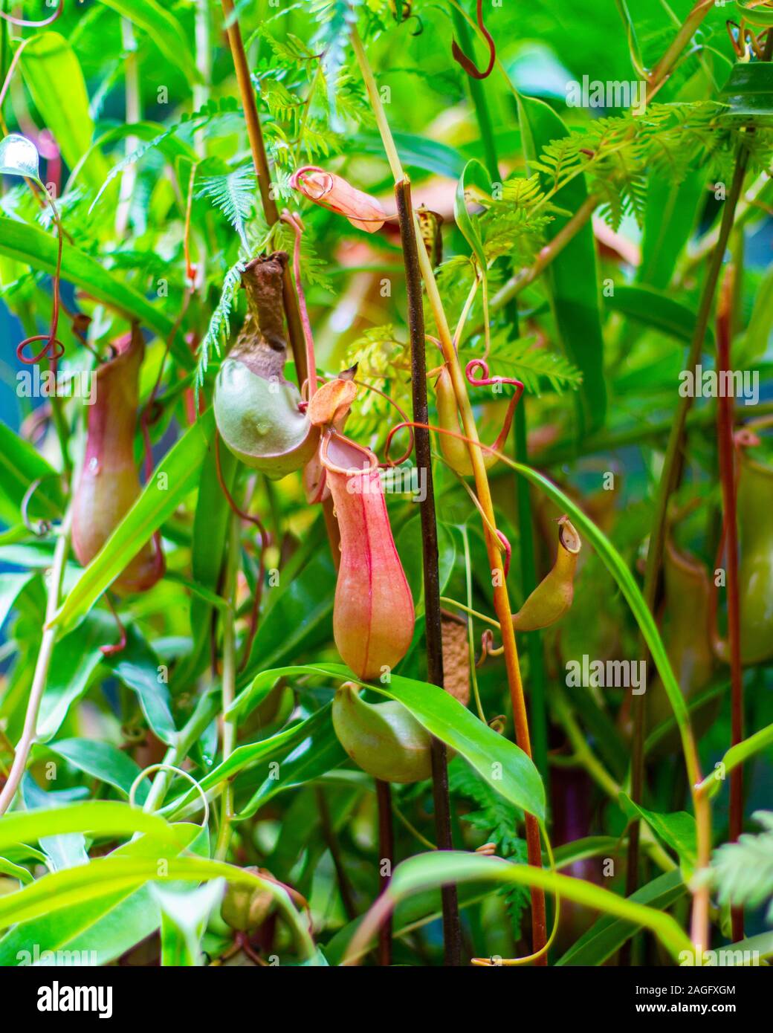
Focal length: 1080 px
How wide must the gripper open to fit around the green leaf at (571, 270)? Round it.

3 cm

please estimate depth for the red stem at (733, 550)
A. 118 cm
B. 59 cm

B

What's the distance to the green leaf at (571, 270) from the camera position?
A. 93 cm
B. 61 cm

B

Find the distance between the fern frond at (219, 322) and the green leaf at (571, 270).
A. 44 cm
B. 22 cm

B

